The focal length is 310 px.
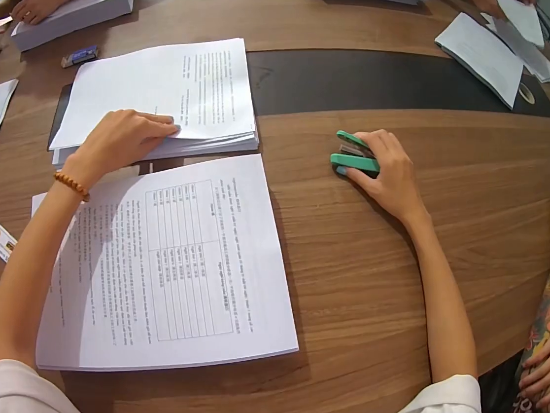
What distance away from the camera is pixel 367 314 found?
0.339 m

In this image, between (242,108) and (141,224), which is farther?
(242,108)

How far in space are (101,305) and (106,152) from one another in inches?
6.41

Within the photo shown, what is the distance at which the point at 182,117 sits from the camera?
1.307 feet

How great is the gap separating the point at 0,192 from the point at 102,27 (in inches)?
15.98

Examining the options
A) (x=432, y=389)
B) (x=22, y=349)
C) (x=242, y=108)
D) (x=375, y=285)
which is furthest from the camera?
(x=242, y=108)

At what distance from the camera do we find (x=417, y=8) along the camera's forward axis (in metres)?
0.592

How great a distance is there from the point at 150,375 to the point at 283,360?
152mm

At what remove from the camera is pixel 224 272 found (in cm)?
29.3

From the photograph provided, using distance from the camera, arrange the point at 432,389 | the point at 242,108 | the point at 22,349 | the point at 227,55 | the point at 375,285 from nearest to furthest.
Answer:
the point at 22,349, the point at 432,389, the point at 375,285, the point at 242,108, the point at 227,55

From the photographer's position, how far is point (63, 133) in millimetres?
371

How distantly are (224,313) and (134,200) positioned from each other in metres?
0.158

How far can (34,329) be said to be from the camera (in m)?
0.200

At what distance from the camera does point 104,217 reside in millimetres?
301

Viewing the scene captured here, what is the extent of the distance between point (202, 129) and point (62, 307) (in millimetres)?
284

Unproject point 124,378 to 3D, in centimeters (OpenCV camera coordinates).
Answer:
(-16.8, 20.2, 28.2)

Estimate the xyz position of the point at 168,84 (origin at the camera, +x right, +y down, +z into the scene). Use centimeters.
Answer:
(-15.9, -19.0, 42.1)

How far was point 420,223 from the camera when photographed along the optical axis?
0.347m

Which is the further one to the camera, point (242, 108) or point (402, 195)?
point (242, 108)

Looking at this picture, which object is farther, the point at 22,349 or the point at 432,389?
the point at 432,389

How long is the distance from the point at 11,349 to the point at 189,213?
0.232 meters

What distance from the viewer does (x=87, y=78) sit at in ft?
1.362

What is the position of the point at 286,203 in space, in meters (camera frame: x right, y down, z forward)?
(0.015, -0.003, 0.381)
